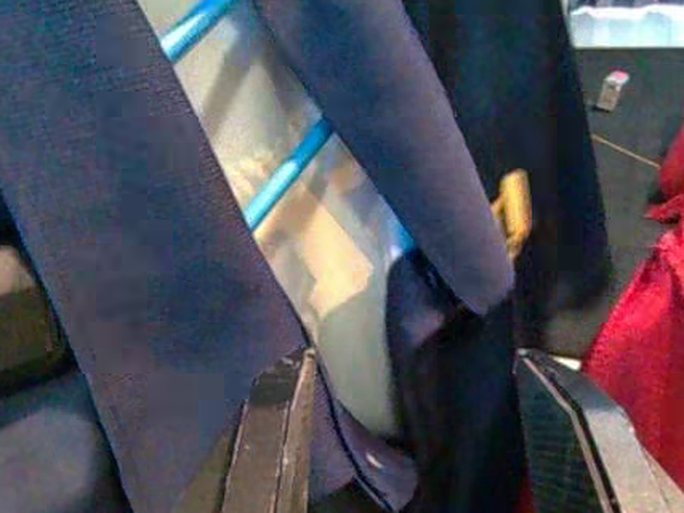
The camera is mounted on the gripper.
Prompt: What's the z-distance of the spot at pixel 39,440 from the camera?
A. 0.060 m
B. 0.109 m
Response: B.

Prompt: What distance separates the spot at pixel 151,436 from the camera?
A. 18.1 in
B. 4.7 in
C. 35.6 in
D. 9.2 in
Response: B.

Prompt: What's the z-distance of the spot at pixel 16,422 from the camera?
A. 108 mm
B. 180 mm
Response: A.

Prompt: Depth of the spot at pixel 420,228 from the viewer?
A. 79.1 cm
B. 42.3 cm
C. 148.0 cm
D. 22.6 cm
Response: D.

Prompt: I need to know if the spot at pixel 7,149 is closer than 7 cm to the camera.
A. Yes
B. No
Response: B.

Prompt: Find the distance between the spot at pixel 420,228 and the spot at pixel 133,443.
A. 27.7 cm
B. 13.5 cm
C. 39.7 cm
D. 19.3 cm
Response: B.

